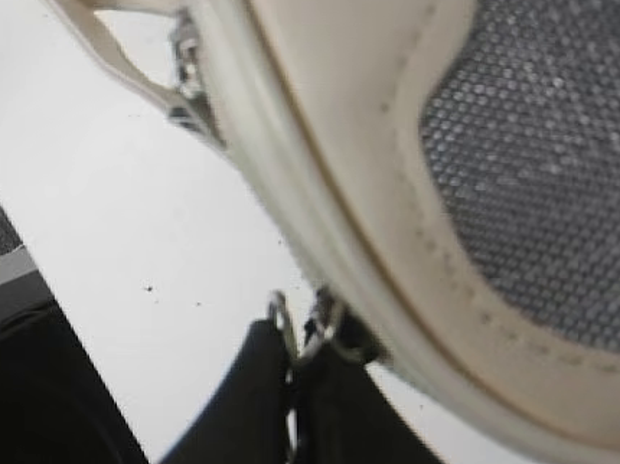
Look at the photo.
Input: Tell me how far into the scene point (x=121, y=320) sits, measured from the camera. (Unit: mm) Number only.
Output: 245
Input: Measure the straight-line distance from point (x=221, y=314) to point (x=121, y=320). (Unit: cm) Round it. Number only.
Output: 4
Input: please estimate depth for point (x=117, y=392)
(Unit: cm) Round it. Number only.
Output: 24
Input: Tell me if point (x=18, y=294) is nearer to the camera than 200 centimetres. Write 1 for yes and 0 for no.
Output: 1
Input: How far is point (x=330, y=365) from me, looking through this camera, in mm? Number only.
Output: 99
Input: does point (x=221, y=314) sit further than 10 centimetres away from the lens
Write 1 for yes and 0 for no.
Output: 1
